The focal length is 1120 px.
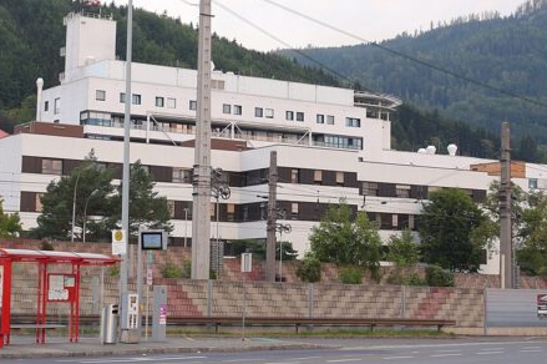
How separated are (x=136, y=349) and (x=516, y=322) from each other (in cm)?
2978

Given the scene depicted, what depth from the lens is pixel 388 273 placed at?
76.7 metres

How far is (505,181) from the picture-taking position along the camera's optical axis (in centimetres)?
5193

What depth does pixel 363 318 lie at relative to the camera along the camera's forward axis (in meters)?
49.7

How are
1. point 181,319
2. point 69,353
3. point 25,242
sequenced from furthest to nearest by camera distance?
1. point 25,242
2. point 181,319
3. point 69,353

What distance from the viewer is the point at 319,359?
101ft

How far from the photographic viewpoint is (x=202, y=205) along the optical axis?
126 feet

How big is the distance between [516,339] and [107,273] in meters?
19.0

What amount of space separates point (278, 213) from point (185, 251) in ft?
26.5

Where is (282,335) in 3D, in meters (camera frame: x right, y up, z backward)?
(0.36, -6.17, -45.15)

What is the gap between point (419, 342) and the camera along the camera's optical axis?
45.6 metres

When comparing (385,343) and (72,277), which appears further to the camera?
(385,343)

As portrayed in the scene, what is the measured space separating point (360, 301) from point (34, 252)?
22.0 m

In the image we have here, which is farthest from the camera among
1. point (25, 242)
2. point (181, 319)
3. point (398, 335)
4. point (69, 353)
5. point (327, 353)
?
point (25, 242)

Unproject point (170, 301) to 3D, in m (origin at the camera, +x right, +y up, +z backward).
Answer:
(-3.88, -4.47, -42.44)

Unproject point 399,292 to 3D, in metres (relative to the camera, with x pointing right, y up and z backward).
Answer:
(5.82, -5.10, -51.69)

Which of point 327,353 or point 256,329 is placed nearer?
point 327,353

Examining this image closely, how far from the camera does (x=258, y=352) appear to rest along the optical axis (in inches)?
1367

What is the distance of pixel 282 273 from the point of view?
7459 cm

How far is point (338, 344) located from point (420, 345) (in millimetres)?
3843

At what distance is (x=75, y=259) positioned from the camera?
1247 inches

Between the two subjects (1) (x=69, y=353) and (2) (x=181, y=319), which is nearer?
(1) (x=69, y=353)

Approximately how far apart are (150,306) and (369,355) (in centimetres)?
1076
